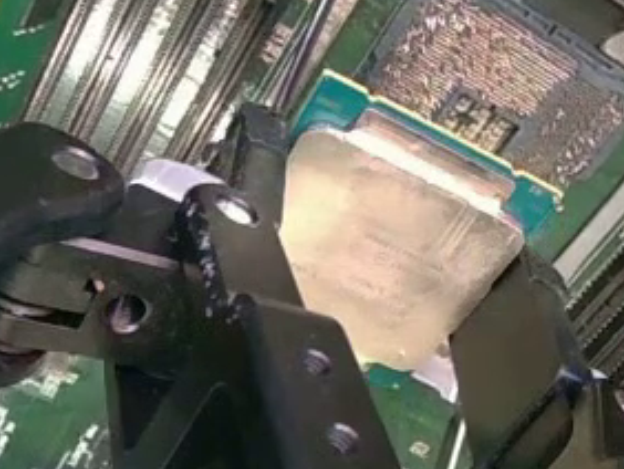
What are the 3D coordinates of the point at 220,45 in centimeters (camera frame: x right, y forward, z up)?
(-1.7, 16.6, 3.5)

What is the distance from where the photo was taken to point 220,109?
0.567 ft

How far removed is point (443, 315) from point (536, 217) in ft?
0.08

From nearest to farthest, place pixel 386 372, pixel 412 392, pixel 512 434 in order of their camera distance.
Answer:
pixel 512 434
pixel 386 372
pixel 412 392

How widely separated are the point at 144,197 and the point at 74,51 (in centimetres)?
6.3

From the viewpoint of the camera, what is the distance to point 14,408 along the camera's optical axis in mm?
214

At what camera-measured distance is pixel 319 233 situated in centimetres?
14.4

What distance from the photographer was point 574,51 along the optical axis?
0.534 feet

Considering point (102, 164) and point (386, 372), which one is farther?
point (386, 372)

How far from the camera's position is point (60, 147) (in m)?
0.11

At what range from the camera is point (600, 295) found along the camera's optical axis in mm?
191

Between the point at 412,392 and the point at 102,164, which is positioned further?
the point at 412,392

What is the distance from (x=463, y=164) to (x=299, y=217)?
0.090 ft

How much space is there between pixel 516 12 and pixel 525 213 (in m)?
0.04

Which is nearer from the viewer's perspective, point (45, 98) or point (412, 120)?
point (412, 120)

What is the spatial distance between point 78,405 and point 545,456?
0.13 metres

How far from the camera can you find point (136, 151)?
17.7 cm

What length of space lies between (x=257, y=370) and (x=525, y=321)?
2.68 inches

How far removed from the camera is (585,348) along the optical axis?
19.8 cm

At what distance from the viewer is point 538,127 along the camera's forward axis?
0.560 feet

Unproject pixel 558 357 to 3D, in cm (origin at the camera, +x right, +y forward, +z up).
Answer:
(3.6, 12.5, -1.8)

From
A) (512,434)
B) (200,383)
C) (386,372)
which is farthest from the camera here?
(386,372)

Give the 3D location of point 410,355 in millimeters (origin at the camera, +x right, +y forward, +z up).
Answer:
(18, 159, -22)
